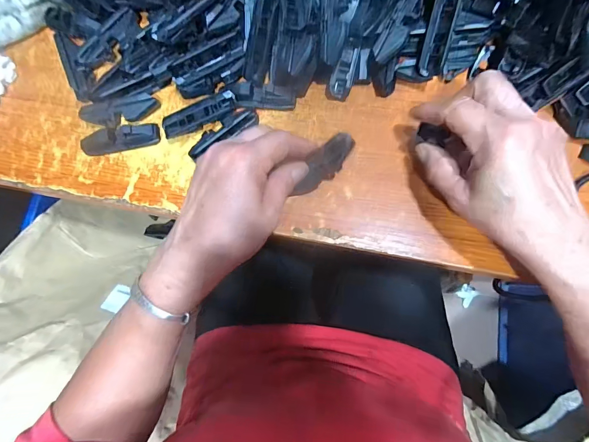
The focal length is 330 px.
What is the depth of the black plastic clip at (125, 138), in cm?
31.1
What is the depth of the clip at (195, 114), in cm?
31.0
